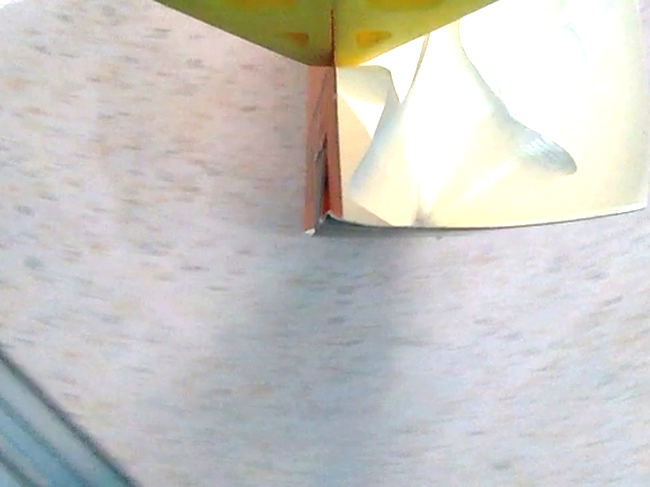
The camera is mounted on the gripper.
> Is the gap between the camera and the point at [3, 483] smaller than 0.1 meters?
no
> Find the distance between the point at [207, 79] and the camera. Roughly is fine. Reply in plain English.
The camera sees the point at [207, 79] at a depth of 0.20 meters.
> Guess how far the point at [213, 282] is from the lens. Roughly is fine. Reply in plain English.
The point at [213, 282] has a depth from the camera of 0.20 meters.
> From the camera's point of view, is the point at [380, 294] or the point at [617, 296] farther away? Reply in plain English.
Of the two, the point at [617, 296] and the point at [380, 294], the farther is the point at [617, 296].
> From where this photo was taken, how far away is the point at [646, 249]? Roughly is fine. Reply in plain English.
The point at [646, 249] lies at roughly 0.26 meters from the camera.
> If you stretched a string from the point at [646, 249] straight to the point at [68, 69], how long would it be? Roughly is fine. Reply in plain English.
The point at [68, 69] lies at a distance from the point at [646, 249] of about 0.28 meters.
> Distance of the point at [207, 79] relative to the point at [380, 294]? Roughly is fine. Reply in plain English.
As the crow flies, the point at [380, 294] to the point at [207, 79] is 0.11 meters.
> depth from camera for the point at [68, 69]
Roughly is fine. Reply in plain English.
The camera depth at the point at [68, 69] is 0.18 meters.
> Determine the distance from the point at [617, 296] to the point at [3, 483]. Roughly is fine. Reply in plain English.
The Euclidean distance from the point at [617, 296] to the point at [3, 483] measures 0.28 meters.
